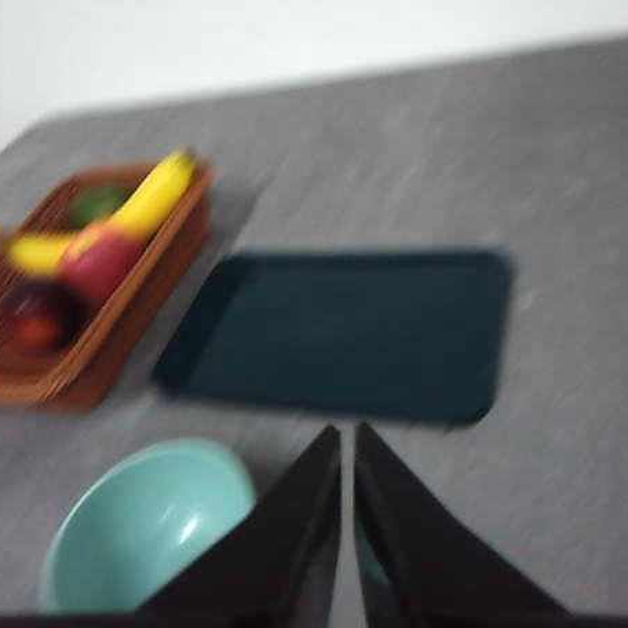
Input: what move, relative to the hand itself, reaches the teal bowl located at (148, 526)
(in cm)
Output: 12.2 centimetres to the left, 20.2 centimetres down, 20.5 centimetres forward
Input: How far to go forward till I'm level with the dark tray located at (347, 332) in cm?
Output: Approx. 32.3 centimetres
